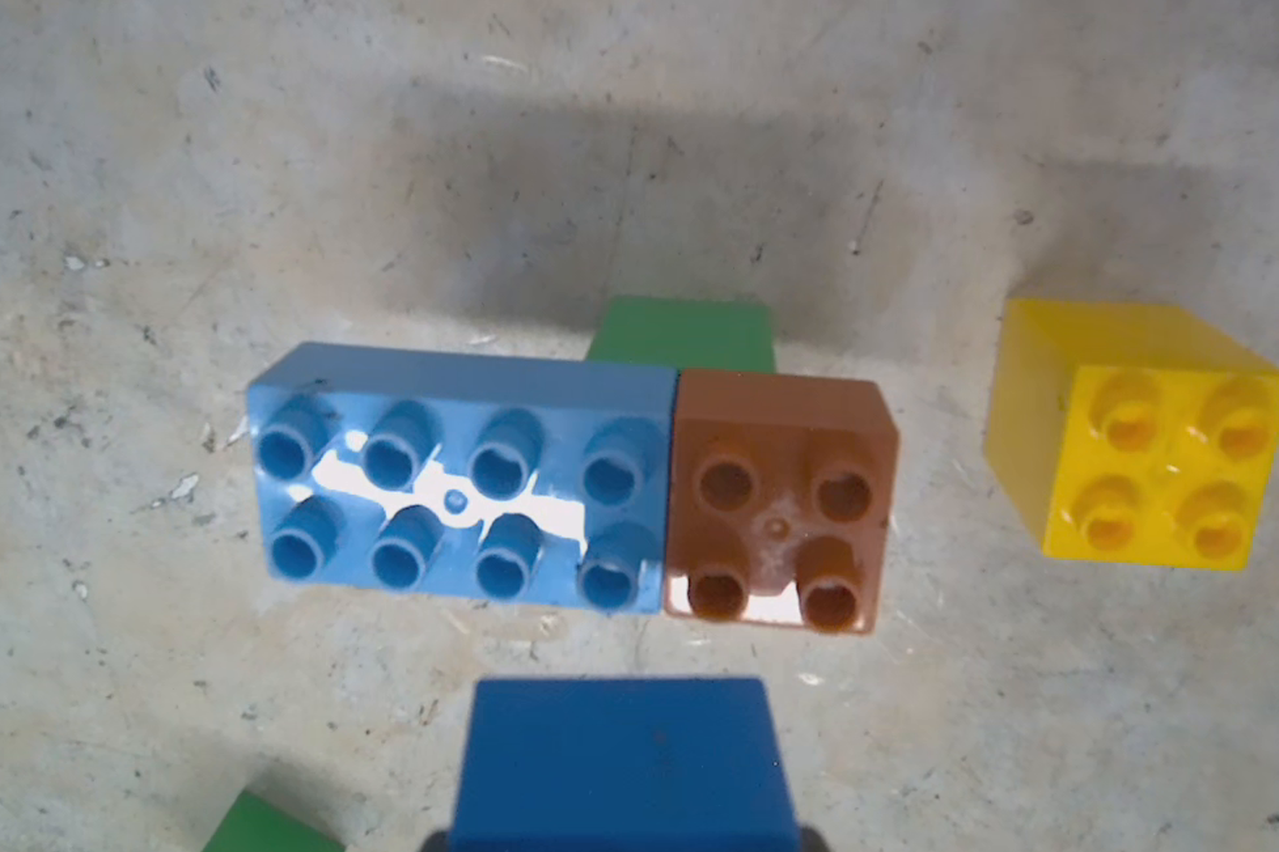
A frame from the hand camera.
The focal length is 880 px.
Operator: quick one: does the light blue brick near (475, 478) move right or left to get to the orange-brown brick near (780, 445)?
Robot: Right.
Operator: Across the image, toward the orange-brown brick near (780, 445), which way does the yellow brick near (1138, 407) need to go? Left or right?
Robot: Left.
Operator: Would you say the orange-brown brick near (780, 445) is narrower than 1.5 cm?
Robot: Nope.
